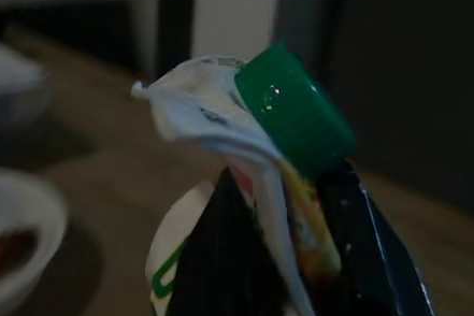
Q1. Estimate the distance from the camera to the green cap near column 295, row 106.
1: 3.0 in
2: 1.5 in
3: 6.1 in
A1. 1

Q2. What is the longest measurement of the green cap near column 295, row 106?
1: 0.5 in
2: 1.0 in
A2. 2

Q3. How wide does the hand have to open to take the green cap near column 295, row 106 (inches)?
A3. 0.5 in.

